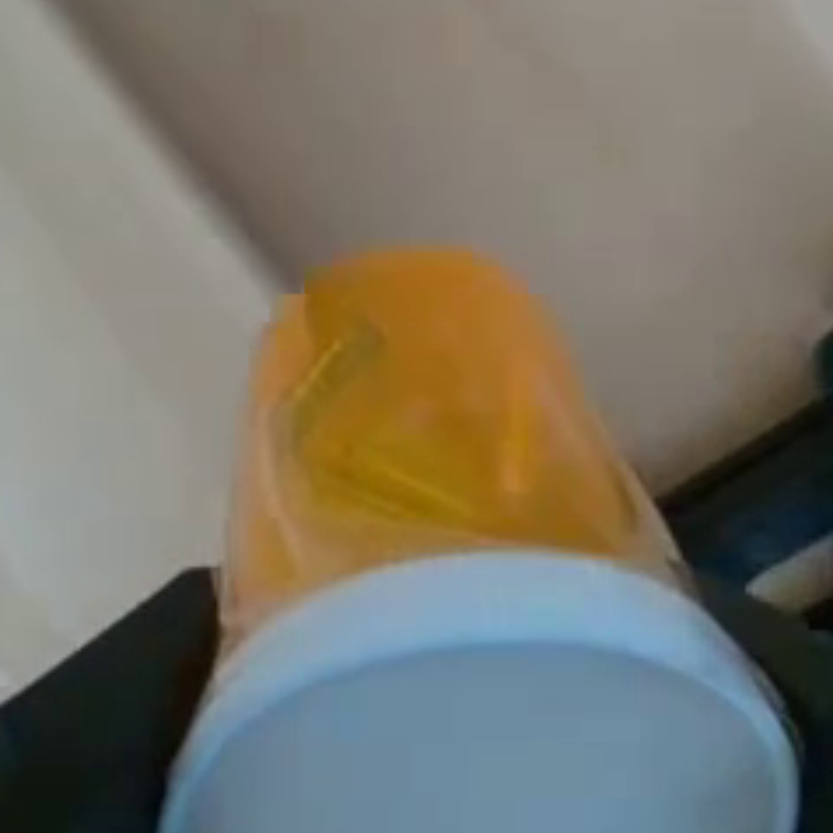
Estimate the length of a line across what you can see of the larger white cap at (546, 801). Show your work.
True span ~ 4.1 cm
Edge pixels: (169, 801), (796, 801)
Apparent span = 796 - 169 = 627 px
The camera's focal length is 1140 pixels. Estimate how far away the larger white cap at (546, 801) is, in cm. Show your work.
Depth = focal length * true span / apparent span = 1140 * 4.1 / 627 = 7.5 cm
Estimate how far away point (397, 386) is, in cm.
9.8
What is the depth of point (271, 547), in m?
0.084
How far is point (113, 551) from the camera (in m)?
0.267
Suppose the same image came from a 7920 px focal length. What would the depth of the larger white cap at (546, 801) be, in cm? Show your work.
Depth = focal length * true span / apparent span = 7920 * 4.1 / 627 = 51.8 cm
